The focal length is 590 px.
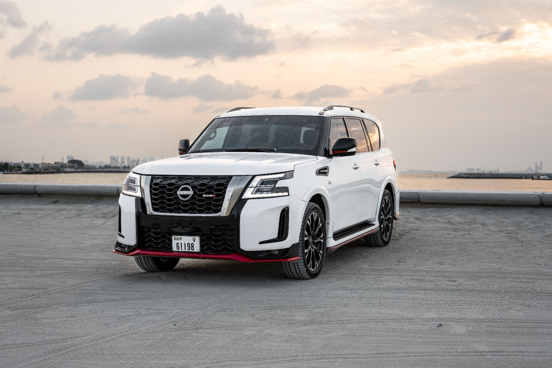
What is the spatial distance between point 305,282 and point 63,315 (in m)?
2.65

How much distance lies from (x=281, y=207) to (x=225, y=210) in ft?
1.95

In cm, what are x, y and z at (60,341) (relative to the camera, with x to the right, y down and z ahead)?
(-158, 116, 435)

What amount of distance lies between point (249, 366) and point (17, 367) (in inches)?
58.4

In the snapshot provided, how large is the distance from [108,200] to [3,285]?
28.0 ft

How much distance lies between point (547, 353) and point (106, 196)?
12533 mm

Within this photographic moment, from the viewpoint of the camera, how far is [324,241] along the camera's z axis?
278 inches

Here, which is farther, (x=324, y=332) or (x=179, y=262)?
(x=179, y=262)

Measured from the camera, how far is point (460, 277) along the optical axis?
23.1 ft

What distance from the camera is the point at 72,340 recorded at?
4.37 metres

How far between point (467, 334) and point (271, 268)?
3387 millimetres

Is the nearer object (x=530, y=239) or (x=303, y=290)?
(x=303, y=290)

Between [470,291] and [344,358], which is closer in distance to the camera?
[344,358]

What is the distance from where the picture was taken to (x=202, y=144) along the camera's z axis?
8.00 metres

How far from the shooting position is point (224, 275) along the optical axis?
23.3 ft

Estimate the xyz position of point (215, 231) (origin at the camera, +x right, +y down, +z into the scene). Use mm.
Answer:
(-638, 500, 6211)

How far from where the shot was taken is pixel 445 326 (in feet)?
15.6

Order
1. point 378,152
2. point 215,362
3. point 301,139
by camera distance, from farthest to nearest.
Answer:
1. point 378,152
2. point 301,139
3. point 215,362

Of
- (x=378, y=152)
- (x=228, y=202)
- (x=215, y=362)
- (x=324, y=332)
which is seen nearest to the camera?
(x=215, y=362)

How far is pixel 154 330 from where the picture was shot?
4.64 meters

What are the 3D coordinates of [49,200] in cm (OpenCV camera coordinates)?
(-583, 43, 1527)

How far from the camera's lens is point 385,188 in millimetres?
9805

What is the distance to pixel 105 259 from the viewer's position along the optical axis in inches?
335
